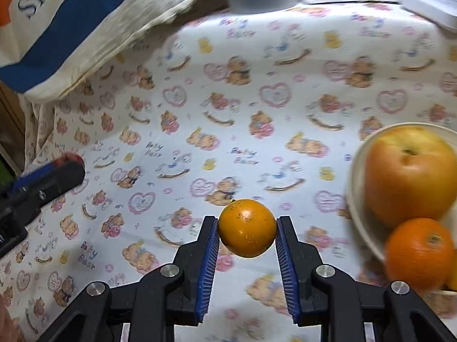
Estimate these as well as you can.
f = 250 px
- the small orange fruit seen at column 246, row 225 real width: 2.9 cm
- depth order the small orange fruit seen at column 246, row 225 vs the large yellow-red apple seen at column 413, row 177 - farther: the large yellow-red apple
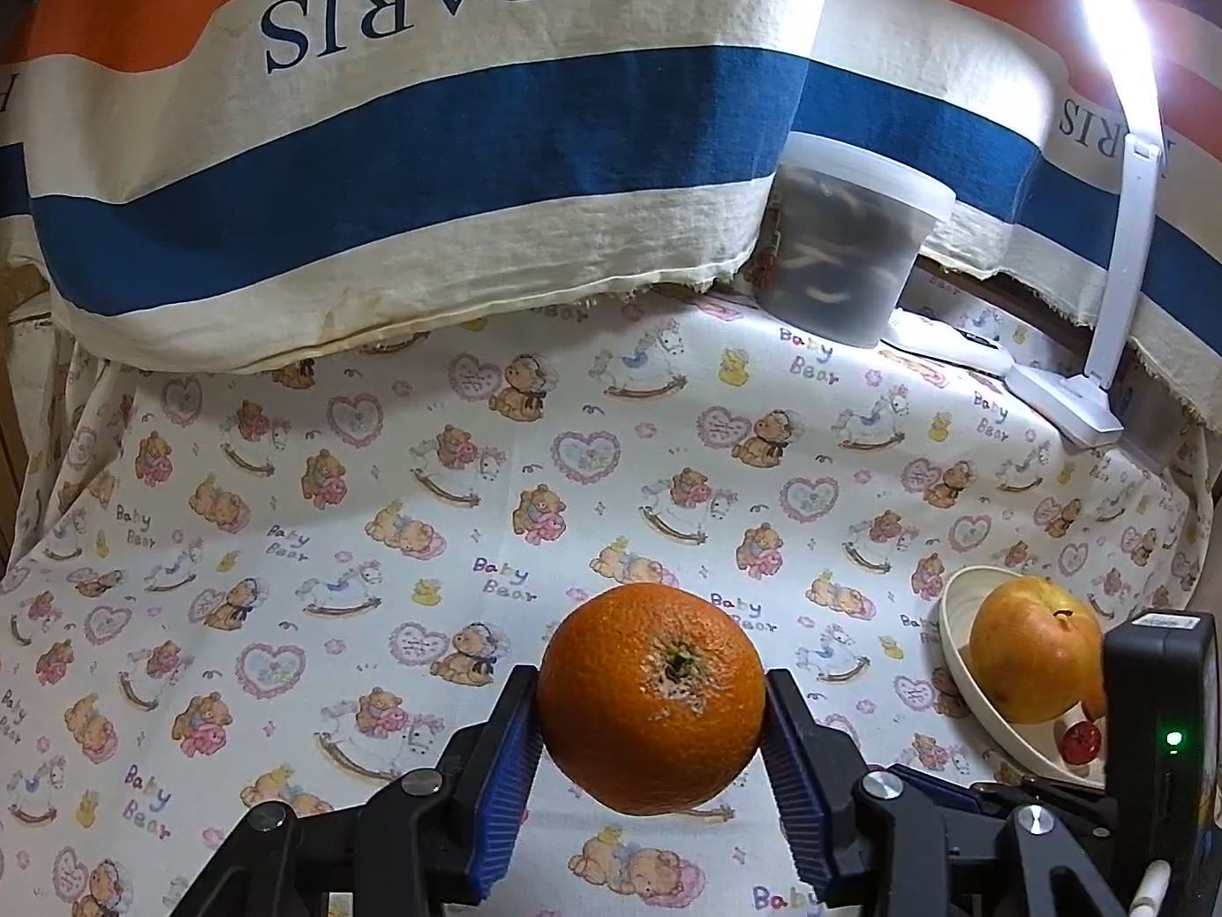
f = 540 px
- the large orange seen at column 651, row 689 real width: 4.7 cm
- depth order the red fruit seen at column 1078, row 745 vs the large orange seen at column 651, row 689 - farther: the red fruit
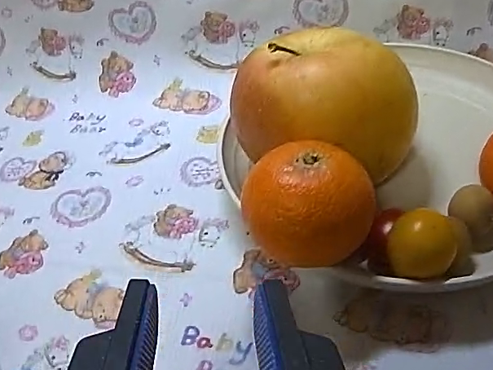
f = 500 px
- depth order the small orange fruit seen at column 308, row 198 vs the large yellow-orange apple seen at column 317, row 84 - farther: the large yellow-orange apple
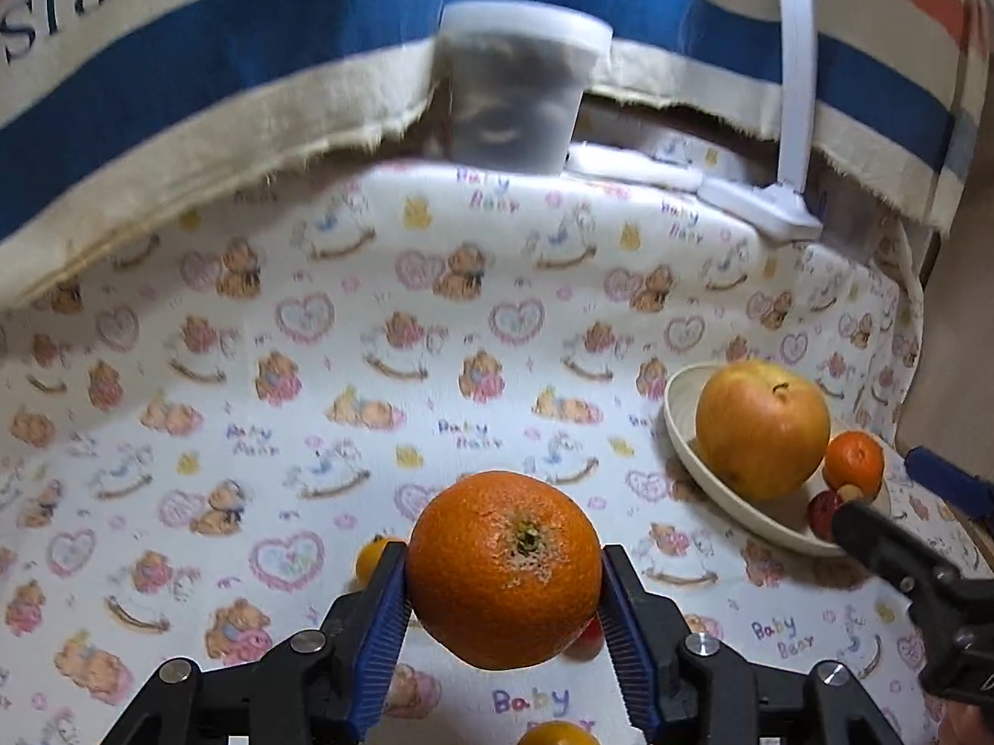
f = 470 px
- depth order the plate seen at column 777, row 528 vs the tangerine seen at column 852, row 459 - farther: the tangerine
